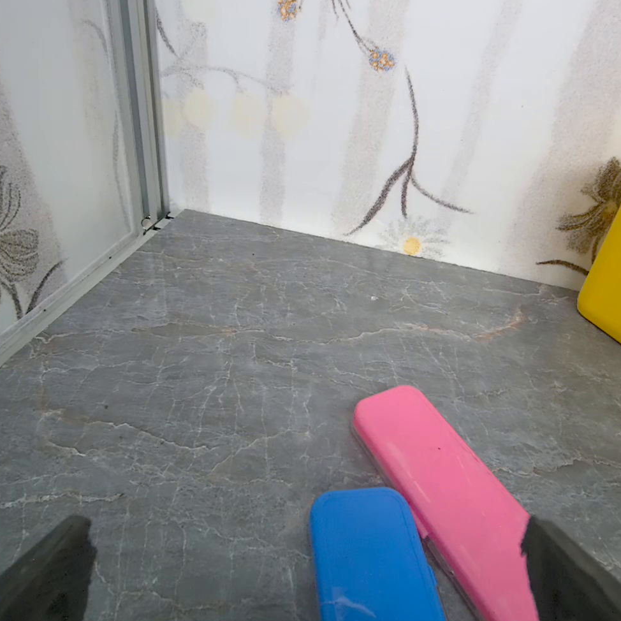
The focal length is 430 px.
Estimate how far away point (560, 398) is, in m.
0.297
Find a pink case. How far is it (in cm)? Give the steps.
Position in the image: (469, 514)
Opposite edges: (436, 554), (514, 498)
Size in the image = √((514 - 436)² + (554 - 498)²) = 96 px
Actual size ≈ 4.8 cm
Depth = focal length · actual size / size in the image = 430 · 4.8 / 96 = 21.5 cm
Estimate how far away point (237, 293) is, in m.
0.362
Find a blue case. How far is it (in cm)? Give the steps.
Position in the image: (380, 605)
Opposite edges: (318, 593), (435, 582)
Size in the image = √((435 - 318)² + (593 - 582)²) = 118 px
Actual size ≈ 4.9 cm
Depth = focal length · actual size / size in the image = 430 · 4.9 / 118 = 17.9 cm
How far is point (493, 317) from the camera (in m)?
0.366
